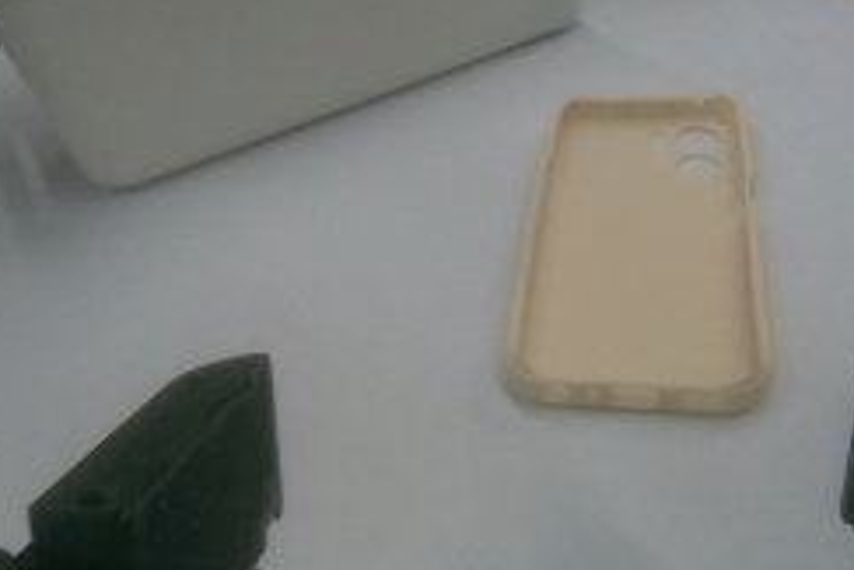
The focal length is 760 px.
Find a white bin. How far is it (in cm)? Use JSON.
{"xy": [187, 36], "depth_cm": 30.7}
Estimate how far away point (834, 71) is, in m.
0.350
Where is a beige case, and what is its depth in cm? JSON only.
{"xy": [638, 333], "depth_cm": 25.1}
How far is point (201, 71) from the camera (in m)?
0.318
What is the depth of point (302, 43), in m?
0.332
